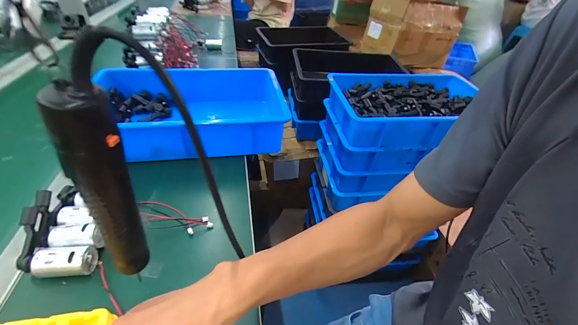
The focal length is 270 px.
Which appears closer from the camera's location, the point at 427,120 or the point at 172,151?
the point at 172,151

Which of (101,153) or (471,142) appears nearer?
(101,153)

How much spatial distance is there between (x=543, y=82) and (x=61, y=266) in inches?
20.23

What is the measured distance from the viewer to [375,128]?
0.616m

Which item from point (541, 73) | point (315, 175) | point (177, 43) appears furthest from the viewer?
point (315, 175)

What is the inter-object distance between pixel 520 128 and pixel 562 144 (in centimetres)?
3.5

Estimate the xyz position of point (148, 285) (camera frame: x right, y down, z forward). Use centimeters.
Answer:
(-18.1, 15.8, 34.1)

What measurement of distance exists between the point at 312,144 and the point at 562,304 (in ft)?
2.935

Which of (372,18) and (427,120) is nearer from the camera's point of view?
(427,120)

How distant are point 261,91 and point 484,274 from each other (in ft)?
2.033

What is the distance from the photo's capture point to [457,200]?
27.1 centimetres

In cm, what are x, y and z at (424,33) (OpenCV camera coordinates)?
(58.7, -56.0, 117.6)

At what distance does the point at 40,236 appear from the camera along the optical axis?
0.351 meters

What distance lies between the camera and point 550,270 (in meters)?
0.187

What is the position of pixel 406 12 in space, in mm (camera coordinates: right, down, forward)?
(482, -616, 1109)

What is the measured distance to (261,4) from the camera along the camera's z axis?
187.8 cm

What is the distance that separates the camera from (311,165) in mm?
1086

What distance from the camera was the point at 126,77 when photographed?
63.1 centimetres

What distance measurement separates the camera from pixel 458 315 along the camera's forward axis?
272 millimetres

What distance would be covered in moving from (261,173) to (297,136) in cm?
23.6

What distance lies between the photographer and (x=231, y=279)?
9.14 inches

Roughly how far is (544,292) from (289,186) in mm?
971

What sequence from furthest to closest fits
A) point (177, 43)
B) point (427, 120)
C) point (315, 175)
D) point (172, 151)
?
point (315, 175) > point (177, 43) > point (427, 120) > point (172, 151)
